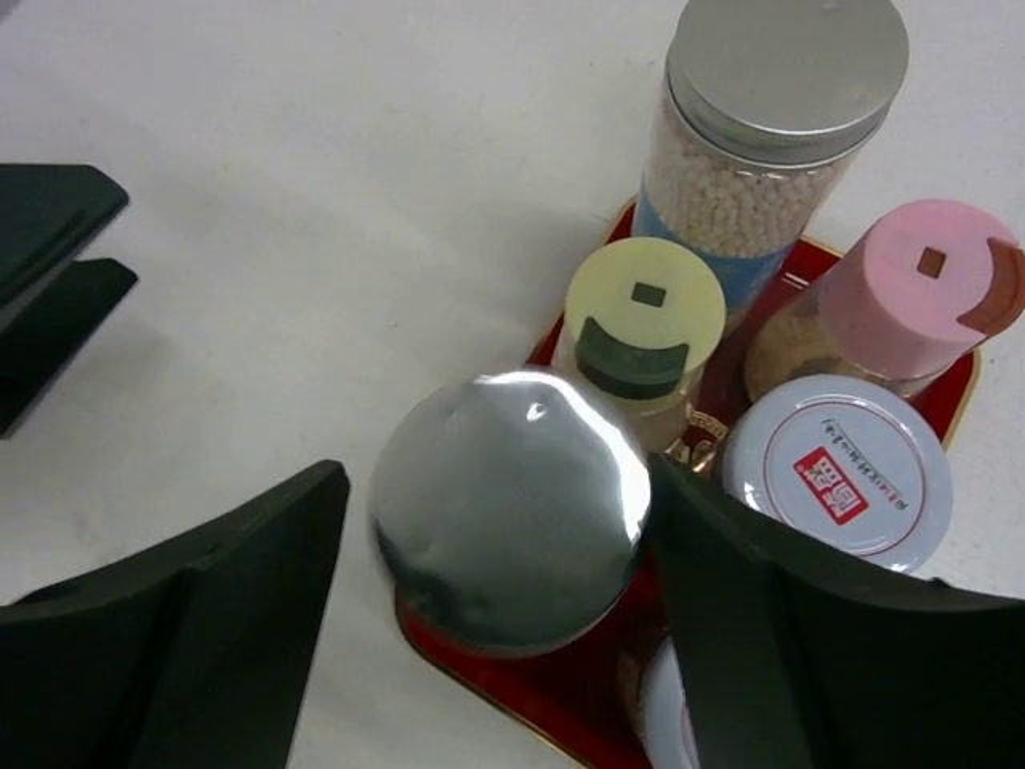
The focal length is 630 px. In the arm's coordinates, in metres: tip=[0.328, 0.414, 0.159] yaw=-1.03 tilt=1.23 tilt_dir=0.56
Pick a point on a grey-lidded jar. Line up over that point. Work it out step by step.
Grey-lidded jar: at (777, 88)
Where the gripper would land: (494, 471)
Error right in the picture ≈ 0.073 m
Error up in the picture ≈ 0.088 m
Picture right, in the arm's axes = (cos(yaw), sin(yaw)) = (cos(-1.03), sin(-1.03)) = (0.515, -0.857)
Picture up, in the arm's axes = (-sin(yaw), cos(yaw)) = (0.857, 0.515)
Move = error right * picture right + error up * picture up = 0.073 * (0.515, -0.857) + 0.088 * (0.857, 0.515) = (0.113, -0.017) m
Goal = tip + move = (0.328, 0.414) + (0.113, -0.017) = (0.441, 0.397) m
Length of the move = sqrt(0.113^2 + (-0.017)^2) = 0.114 m
Lined up to begin with (within 0.02 m)? 0.114 >= 0.02, so no
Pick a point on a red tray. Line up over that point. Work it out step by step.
Red tray: at (561, 692)
Where the gripper would land: (494, 471)
Error right in the picture ≈ 0.012 m
Error up in the picture ≈ -0.060 m
Picture right, in the arm's axes = (cos(yaw), sin(yaw)) = (cos(-1.03), sin(-1.03)) = (0.515, -0.857)
Picture up, in the arm's axes = (-sin(yaw), cos(yaw)) = (0.857, 0.515)
Move = error right * picture right + error up * picture up = 0.012 * (0.515, -0.857) + (-0.060) * (0.857, 0.515) = (-0.045, -0.041) m
Goal = tip + move = (0.328, 0.414) + (-0.045, -0.041) = (0.283, 0.373) m
Length of the move = sqrt((-0.045)^2 + (-0.041)^2) = 0.061 m
Lined up to begin with (within 0.02 m)? 0.061 >= 0.02, so no
